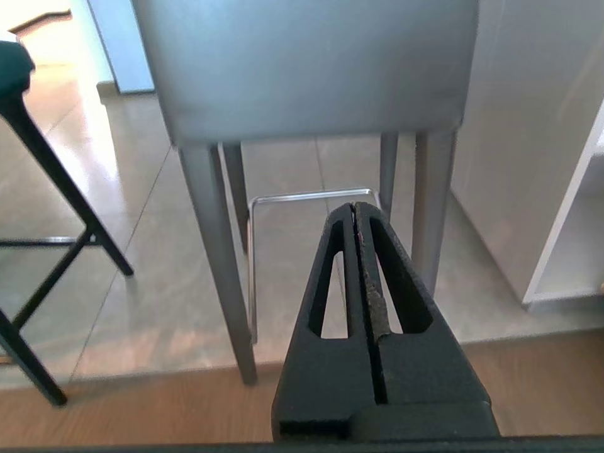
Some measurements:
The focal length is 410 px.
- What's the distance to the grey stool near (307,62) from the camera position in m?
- around 0.457 m
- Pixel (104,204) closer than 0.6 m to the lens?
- no
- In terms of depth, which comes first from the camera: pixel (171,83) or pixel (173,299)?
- pixel (171,83)
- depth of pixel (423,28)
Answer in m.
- around 0.435 m
